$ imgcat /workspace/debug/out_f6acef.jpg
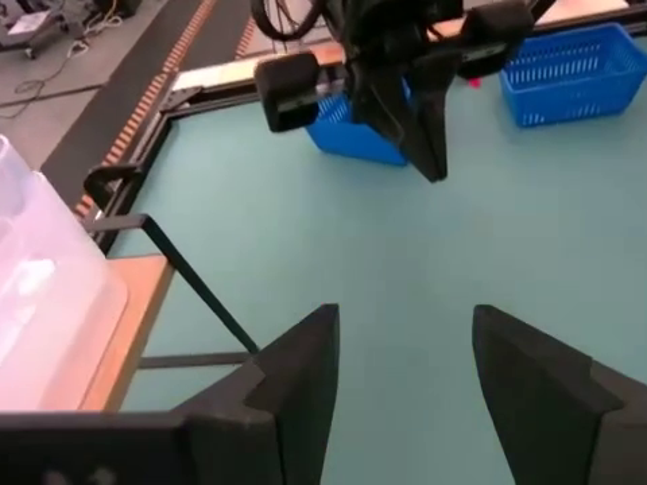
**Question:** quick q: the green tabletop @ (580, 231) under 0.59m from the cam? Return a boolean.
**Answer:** true

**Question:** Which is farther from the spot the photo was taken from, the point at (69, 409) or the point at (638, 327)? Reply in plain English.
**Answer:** I'd go with the point at (638, 327).

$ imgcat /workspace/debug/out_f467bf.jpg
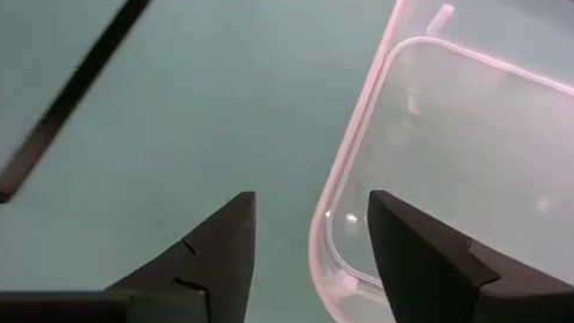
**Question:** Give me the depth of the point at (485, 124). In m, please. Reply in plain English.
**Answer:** Roughly 0.184m from the viewpoint.

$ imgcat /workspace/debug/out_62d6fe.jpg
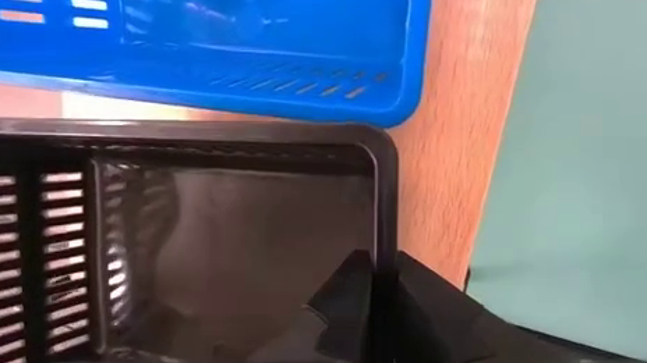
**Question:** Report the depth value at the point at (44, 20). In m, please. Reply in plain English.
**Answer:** About 0.178m.

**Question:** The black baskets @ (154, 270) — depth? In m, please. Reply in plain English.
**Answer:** Depth: 0.173m.

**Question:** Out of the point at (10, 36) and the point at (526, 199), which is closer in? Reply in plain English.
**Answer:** It's the point at (10, 36).

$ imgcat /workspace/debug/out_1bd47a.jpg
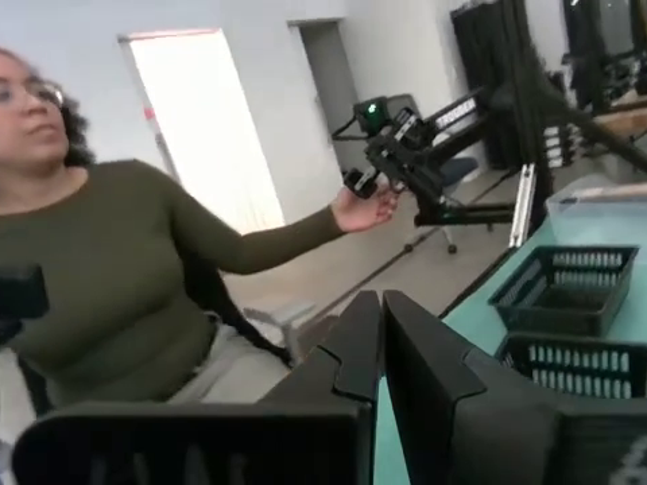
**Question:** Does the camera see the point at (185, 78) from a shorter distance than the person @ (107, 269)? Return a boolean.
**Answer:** false

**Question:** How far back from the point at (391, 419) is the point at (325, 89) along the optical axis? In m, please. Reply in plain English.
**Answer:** Estimated 3.385m.

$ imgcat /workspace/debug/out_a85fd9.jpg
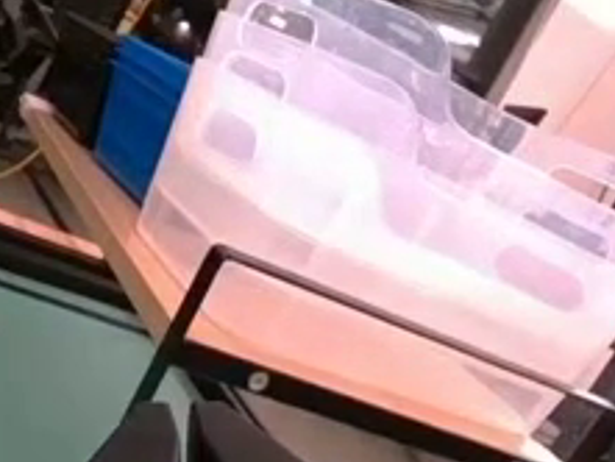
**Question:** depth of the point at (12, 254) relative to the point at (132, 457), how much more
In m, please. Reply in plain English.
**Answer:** About 0.636m.

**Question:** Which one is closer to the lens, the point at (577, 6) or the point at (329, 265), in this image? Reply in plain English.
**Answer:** The nearer one is the point at (329, 265).

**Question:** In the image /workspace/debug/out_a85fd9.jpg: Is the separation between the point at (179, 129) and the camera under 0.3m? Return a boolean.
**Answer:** false

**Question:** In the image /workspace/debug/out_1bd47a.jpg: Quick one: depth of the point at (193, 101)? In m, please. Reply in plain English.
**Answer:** About 3.184m.

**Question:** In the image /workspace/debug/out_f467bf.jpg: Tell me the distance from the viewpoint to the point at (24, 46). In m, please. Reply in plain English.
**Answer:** Estimated at 0.188m.

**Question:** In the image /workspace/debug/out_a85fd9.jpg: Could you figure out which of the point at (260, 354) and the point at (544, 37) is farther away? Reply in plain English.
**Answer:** It would be the point at (544, 37).

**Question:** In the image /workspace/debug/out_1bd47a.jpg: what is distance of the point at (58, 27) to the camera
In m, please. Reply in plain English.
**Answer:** Its depth is about 2.615m.

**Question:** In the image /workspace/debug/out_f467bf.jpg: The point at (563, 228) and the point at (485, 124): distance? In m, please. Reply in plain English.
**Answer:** Around 0.058m, point to point.

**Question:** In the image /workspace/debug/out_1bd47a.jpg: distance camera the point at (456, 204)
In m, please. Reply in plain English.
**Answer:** About 0.901m.

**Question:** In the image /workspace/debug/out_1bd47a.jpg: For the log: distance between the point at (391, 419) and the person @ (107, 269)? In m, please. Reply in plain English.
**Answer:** 0.428m or so.

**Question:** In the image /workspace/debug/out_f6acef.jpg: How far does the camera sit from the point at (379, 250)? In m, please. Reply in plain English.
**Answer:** Maybe 0.447m.

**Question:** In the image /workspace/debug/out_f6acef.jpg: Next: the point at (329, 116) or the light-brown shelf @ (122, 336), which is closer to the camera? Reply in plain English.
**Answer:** It looks like the light-brown shelf @ (122, 336) is nearer.

